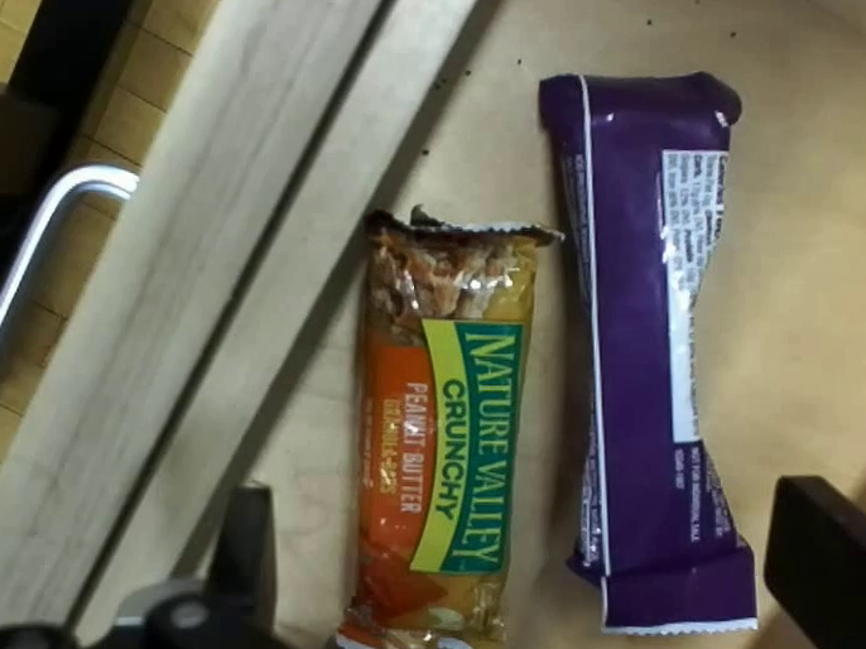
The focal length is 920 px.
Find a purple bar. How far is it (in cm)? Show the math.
Pixel: (655, 349)
Opposite edges: (639, 77), (656, 634)
Apparent size = √((656 - 639)² + (634 - 77)²) = 557 px
Actual size ≈ 14.4 cm
Depth = focal length × actual size / apparent size = 920 × 14.4 / 557 = 23.8 cm
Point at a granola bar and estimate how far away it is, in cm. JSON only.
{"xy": [442, 436], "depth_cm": 23.3}
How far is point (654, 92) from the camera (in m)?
0.223
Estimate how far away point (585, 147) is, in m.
0.224
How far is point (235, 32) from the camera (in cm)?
13.2
